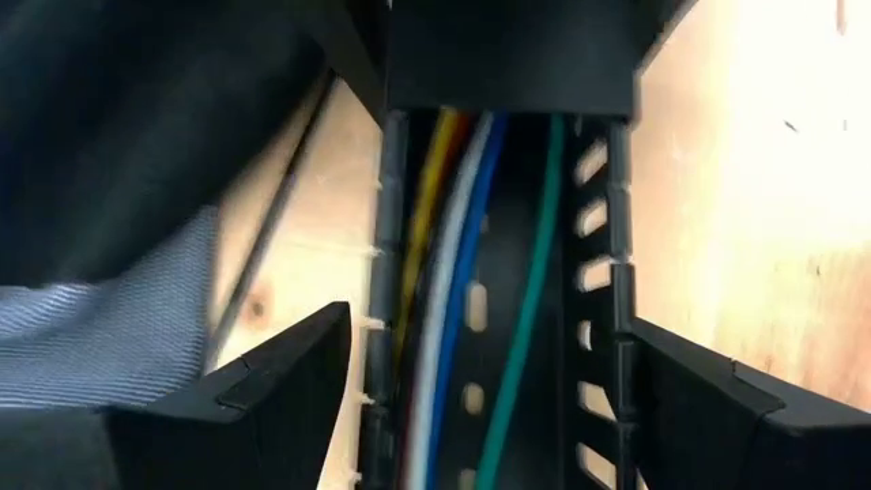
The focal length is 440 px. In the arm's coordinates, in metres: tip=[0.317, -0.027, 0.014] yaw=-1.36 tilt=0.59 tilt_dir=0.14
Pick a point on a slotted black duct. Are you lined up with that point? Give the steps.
Slotted black duct: pixel (613, 272)
Where the gripper would land: (473, 330)
Gap right in the picture ≈ 0.025 m
Gap up in the picture ≈ 0.009 m
Picture right, in the arm's axes = (cos(yaw), sin(yaw)) = (cos(-1.36), sin(-1.36)) = (0.209, -0.978)
Picture up, in the arm's axes = (-sin(yaw), cos(yaw)) = (0.978, 0.209)
Move = gap right · picture right + gap up · picture up = 0.025 · (0.209, -0.978) + 0.009 · (0.978, 0.209) = (0.014, -0.023) m
Target = tip + move = (0.317, -0.027) + (0.014, -0.023) = (0.331, -0.050) m
Length of the move = √(0.014² + (-0.023)²) = 0.027 m
Lined up (within 0.02 m)? 0.027 ≥ 0.02, so no
